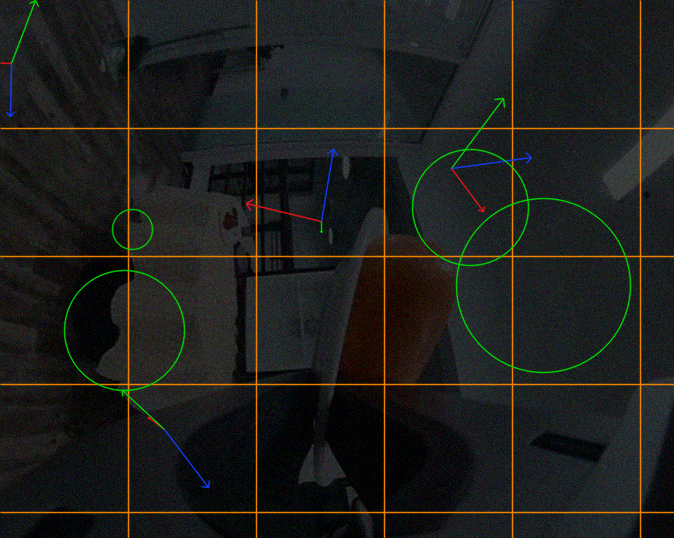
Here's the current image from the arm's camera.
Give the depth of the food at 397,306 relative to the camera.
~3.9 inches
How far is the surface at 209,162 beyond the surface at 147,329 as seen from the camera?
~52.3 inches
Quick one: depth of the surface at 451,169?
~88.3 inches
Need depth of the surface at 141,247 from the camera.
~19.9 inches
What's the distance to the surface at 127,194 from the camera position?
~38.9 inches
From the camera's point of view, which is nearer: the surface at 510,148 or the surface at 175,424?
the surface at 175,424
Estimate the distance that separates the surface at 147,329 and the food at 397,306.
~24.8 inches
